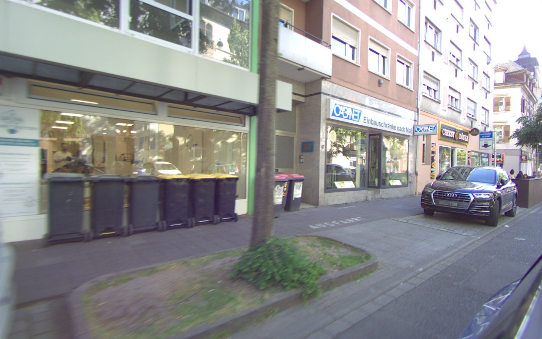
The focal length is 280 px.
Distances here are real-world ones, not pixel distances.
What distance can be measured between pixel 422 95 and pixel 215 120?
12654 mm

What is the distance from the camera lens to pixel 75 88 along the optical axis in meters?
5.11

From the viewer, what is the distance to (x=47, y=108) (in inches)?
187

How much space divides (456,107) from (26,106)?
70.7ft

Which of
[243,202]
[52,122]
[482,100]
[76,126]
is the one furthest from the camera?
[482,100]

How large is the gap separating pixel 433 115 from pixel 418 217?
1004 centimetres

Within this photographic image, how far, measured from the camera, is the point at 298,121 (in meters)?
10.2

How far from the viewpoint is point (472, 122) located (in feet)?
68.2

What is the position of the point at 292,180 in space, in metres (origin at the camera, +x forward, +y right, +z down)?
(8.16, 0.72, 0.41)

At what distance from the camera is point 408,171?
13922mm

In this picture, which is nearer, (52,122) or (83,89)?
(83,89)

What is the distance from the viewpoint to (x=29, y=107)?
15.1 feet

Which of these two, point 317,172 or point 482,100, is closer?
point 317,172

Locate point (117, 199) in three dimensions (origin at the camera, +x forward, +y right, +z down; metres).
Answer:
(4.91, -2.62, 0.56)

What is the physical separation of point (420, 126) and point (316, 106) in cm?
733

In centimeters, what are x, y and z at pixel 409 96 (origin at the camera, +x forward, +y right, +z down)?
(1391, 705, -332)

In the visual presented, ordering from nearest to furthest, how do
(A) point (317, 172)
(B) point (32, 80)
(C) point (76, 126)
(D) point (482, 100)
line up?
(B) point (32, 80), (A) point (317, 172), (C) point (76, 126), (D) point (482, 100)

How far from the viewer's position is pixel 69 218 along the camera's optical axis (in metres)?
4.41

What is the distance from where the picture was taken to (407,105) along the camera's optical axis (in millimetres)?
13587

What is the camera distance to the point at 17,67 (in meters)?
4.34

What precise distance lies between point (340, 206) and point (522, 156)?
1536 inches

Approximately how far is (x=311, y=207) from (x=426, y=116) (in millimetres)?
10193

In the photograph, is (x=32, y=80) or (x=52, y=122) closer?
(x=32, y=80)
